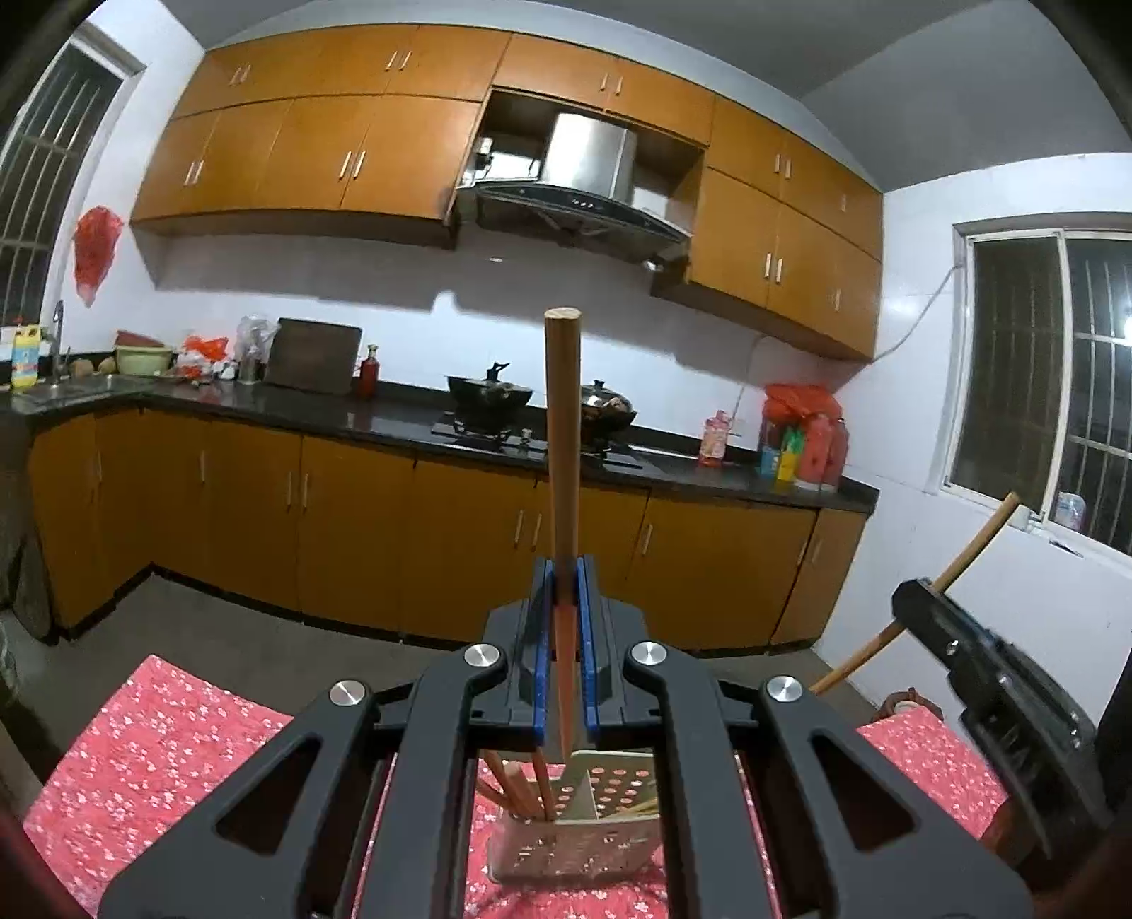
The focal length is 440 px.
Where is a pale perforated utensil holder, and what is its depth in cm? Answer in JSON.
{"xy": [610, 783], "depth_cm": 27.2}
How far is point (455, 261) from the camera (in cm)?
170.3
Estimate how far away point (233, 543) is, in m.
1.21
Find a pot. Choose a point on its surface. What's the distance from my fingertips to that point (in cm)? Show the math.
Where the fingertips would meet: at (563, 573), depth ≈ 13.1 cm
Pot: at (489, 404), depth ≈ 147.5 cm
Forward = object depth - fingertip depth = 147.5 - 13.1 = 134.4 cm
Right of the fingertips ≈ -25.8 cm
Down from the fingertips ≈ -22.4 cm
Straight-line distance = sqrt(forward^2 + right^2 + down^2) = sqrt(134.4^2 + (-25.8)^2 + (-22.4)^2) = 138.7 cm
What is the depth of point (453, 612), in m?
1.41
